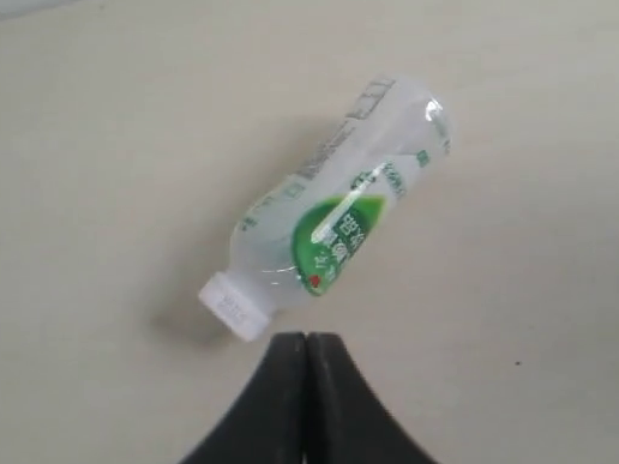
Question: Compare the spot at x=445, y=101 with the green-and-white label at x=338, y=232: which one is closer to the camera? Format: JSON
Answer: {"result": "green-and-white label at x=338, y=232"}

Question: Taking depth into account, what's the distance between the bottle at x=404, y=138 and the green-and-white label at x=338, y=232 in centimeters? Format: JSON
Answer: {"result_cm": 6.5}

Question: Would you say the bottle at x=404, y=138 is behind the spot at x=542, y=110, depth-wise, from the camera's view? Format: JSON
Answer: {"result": false}

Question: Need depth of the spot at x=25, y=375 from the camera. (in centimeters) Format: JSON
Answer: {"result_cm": 36.4}

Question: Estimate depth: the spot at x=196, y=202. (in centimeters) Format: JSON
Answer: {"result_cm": 39.4}

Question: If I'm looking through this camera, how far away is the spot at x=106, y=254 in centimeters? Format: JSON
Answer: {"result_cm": 38.7}

